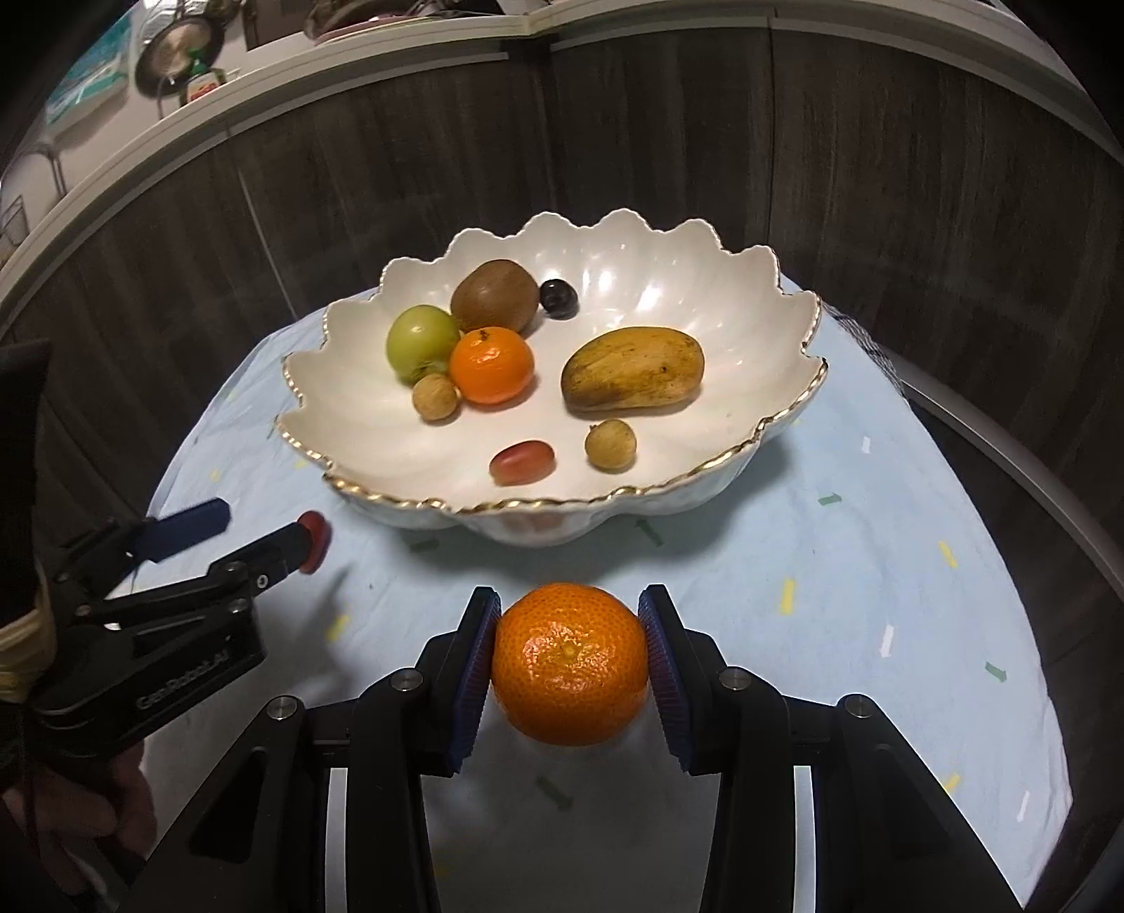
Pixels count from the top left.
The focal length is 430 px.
<question>With the gripper opened to 30 mm, will the tangerine @ (489, 362) fit between the fingers?</question>
<answer>No.</answer>
<question>which of the white scalloped bowl @ (415, 473) and the dark cherry @ (556, 293) does the camera see from farther away</question>
<answer>The dark cherry.</answer>
<question>Between the tangerine @ (489, 362) and the large orange @ (571, 651), which is further from where the shot was taken?</question>
<answer>The tangerine.</answer>
